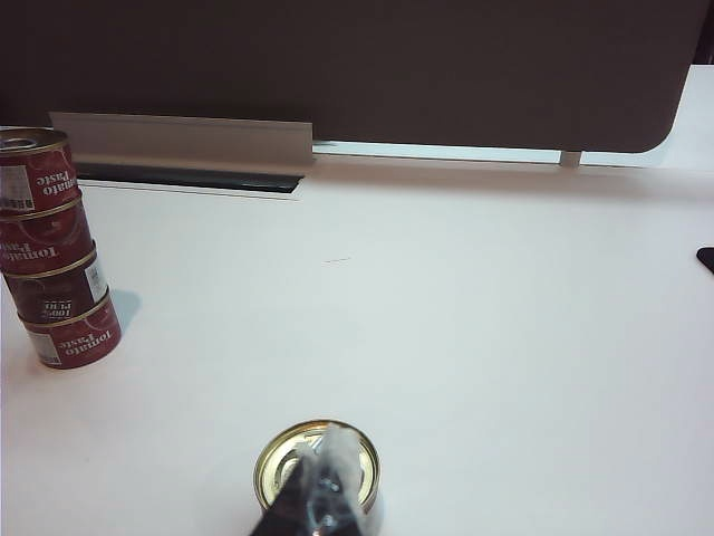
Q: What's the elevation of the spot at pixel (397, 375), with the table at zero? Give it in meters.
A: 0.000 m.
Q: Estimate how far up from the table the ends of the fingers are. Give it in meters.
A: 0.145 m.
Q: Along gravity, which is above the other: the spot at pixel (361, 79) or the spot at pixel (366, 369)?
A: The spot at pixel (361, 79).
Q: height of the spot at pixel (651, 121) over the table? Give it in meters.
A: 0.062 m.
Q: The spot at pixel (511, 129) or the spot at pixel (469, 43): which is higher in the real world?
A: The spot at pixel (469, 43).
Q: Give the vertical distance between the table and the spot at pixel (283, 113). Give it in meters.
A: 0.057 m.
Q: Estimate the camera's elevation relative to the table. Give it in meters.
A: 0.226 m.
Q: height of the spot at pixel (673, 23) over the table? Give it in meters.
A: 0.165 m.
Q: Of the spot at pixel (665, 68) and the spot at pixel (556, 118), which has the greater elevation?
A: The spot at pixel (665, 68).
